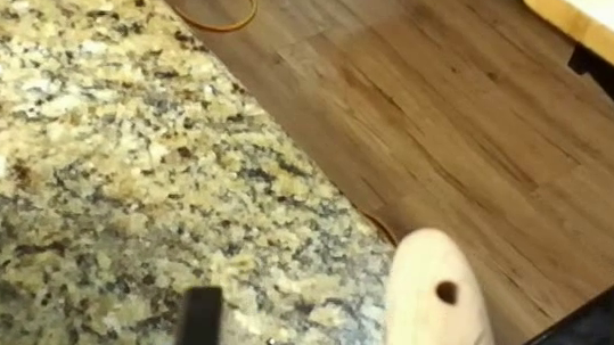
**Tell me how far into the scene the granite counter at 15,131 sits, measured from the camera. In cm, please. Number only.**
38.5

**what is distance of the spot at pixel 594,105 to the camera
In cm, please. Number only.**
179.0

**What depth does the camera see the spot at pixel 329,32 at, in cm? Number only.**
185.1

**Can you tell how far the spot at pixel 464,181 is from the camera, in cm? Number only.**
159.8

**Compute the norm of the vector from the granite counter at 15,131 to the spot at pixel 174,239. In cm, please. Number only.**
9.7

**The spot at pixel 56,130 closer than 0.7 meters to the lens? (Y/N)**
Y

